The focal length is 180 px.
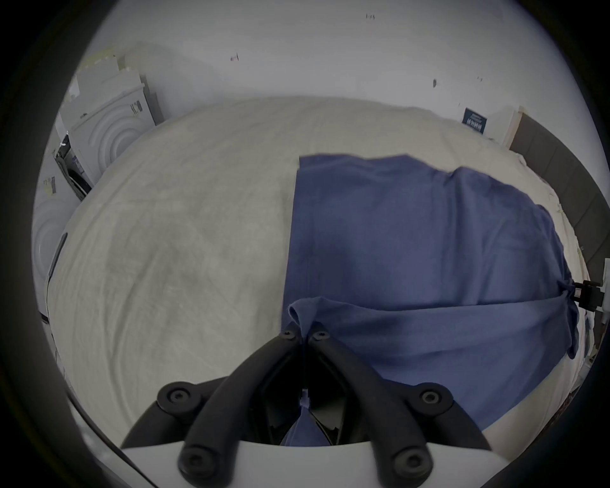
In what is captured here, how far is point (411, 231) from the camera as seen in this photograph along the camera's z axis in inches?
6.07

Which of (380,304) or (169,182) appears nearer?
(380,304)

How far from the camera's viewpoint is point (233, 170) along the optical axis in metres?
0.228

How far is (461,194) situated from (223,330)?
0.306 metres

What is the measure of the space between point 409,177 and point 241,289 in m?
0.227

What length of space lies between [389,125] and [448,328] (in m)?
0.446

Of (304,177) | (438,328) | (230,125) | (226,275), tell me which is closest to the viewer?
(438,328)

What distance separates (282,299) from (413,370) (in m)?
0.111

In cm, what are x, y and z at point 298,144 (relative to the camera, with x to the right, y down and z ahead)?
(-1.2, -16.3, 26.5)

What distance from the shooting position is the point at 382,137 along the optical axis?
29.1 centimetres

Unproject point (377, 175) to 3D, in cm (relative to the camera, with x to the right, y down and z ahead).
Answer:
(8.8, -8.4, 19.7)

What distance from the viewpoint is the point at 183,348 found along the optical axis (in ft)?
0.345

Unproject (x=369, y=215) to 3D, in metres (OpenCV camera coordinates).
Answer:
(0.062, -0.028, 0.166)

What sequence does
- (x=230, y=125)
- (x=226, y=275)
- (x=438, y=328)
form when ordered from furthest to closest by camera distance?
(x=230, y=125)
(x=226, y=275)
(x=438, y=328)

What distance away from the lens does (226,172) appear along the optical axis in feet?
0.744

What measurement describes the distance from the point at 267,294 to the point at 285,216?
79 millimetres

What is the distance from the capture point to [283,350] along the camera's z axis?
0.249ft

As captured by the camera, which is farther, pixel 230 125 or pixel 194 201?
pixel 230 125

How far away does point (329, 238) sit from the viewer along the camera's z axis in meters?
0.154

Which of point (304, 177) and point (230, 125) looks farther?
point (230, 125)

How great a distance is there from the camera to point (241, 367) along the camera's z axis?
0.061m

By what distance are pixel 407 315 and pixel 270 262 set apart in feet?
0.378

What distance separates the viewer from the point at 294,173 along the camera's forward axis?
0.705ft
